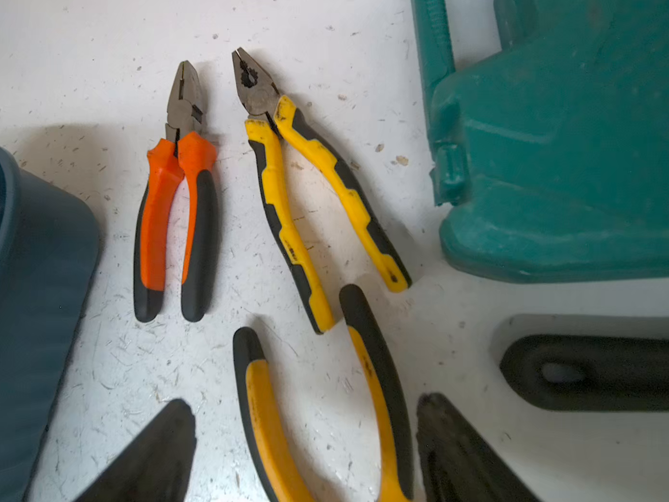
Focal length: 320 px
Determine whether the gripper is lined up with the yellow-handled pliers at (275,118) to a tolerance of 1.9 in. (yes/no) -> No
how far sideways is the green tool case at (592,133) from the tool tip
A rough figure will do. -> Right 4 in
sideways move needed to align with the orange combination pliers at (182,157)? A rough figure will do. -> Left 3 in
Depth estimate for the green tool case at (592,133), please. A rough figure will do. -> Around 4 in
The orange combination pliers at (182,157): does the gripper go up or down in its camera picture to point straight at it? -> Up
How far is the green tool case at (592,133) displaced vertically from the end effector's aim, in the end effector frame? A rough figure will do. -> Up 3 in
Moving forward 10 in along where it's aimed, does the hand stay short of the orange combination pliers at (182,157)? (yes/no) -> No
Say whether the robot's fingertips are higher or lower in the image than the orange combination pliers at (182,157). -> Lower
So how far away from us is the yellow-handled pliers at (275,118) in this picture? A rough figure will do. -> Around 8 in
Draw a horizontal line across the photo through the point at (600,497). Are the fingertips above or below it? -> Above
